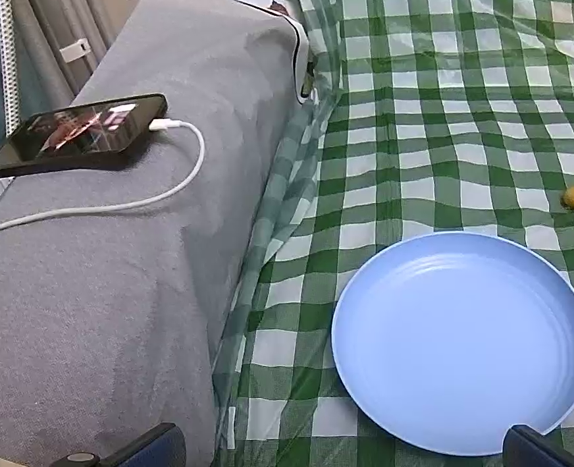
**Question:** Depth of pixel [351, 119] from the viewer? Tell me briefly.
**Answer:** 595 mm, roughly.

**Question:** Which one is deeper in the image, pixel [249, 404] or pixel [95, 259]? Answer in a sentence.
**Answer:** Pixel [249, 404] is more distant.

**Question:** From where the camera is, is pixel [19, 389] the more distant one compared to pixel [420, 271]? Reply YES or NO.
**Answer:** NO.

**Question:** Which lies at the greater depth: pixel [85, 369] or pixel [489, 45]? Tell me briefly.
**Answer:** Looks like pixel [489, 45].

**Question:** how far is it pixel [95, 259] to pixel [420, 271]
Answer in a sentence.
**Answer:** The distance is about 256 mm.

